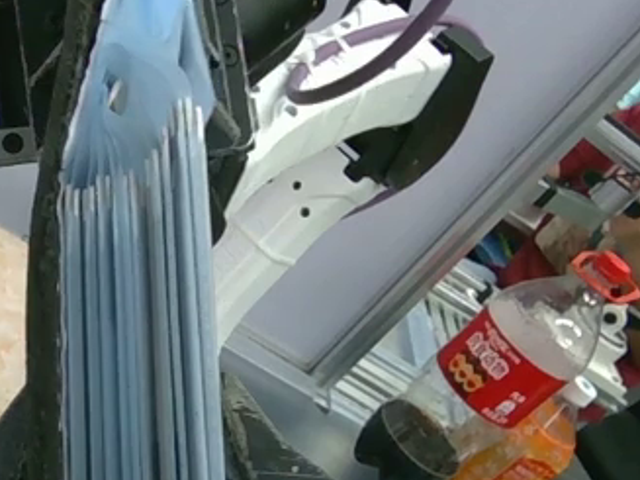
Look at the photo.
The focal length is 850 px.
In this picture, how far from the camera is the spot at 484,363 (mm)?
866 mm or so.
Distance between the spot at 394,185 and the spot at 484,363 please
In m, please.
About 0.333 m, straight-line.
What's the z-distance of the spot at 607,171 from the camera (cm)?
The spot at 607,171 sits about 114.5 cm away.
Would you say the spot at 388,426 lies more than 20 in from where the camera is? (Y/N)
Y.
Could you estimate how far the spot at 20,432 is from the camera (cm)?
10.2 cm from the camera.
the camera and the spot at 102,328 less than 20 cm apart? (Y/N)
Y.
